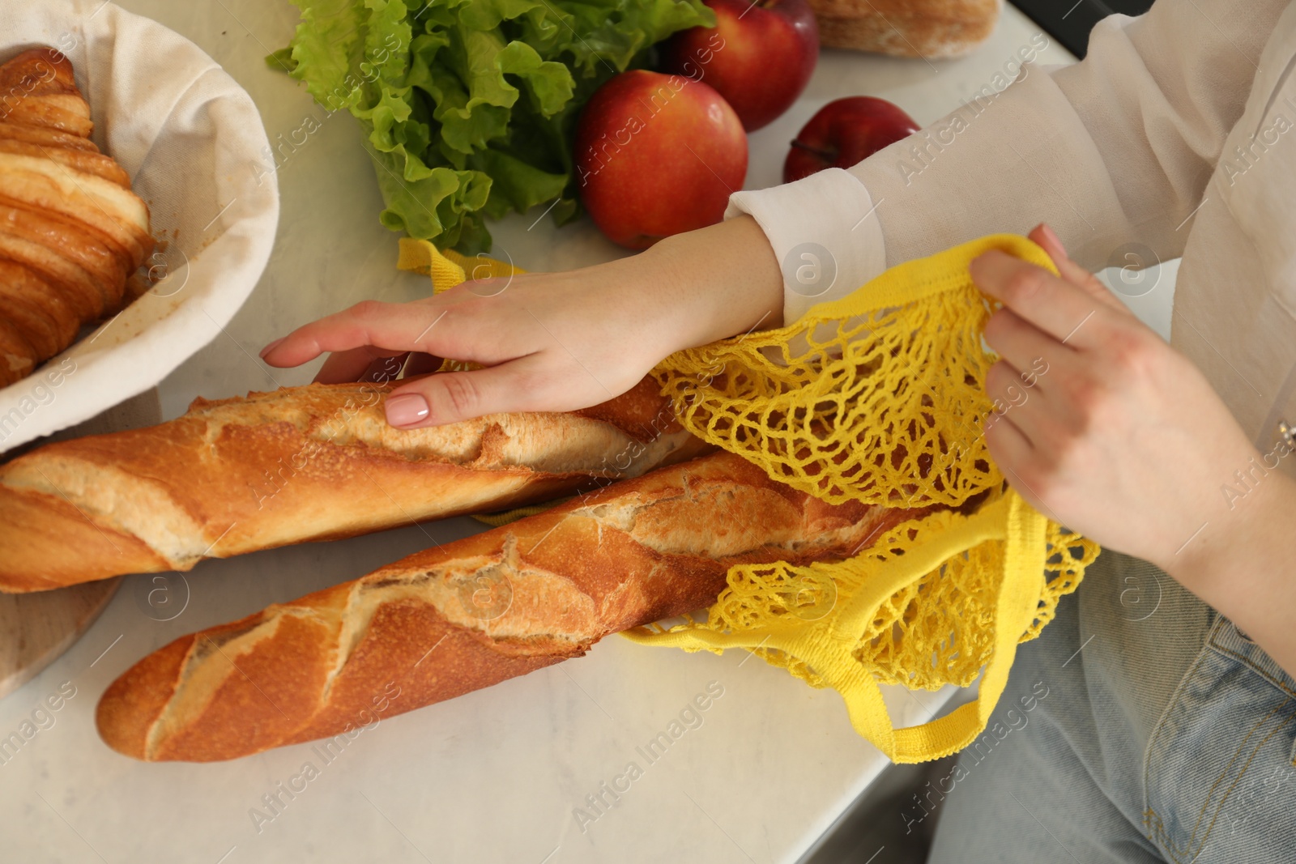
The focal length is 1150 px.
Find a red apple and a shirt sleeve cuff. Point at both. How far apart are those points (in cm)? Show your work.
Red apple: at (658, 157), depth: about 57.6 cm
Shirt sleeve cuff: at (818, 236), depth: about 52.6 cm
Offset across the image: about 8.7 cm
Depth offset = 57.6 - 52.6 = 5.0 cm
Distance = sqrt(offset across the image^2 + depth offset^2) = sqrt(8.7^2 + 5.0^2) = 10.0 cm
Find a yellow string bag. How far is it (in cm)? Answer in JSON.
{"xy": [872, 449], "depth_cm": 49.5}
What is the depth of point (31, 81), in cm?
43.7
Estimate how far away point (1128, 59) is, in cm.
54.7
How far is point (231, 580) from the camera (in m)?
0.486
